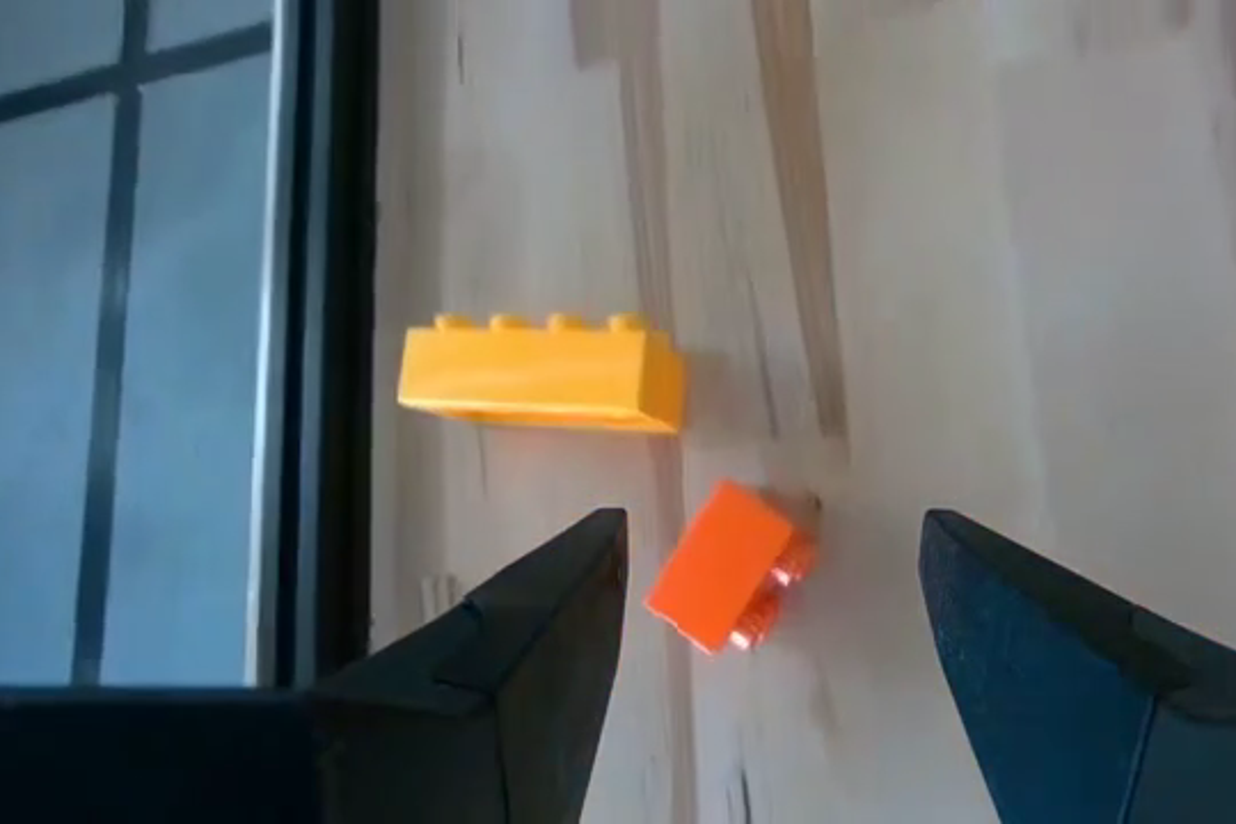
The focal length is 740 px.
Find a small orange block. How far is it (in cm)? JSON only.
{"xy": [726, 568], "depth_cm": 15.4}
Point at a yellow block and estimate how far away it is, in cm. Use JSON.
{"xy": [539, 376], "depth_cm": 17.3}
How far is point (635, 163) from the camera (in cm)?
21.0
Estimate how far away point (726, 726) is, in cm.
18.1
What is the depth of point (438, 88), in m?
0.23
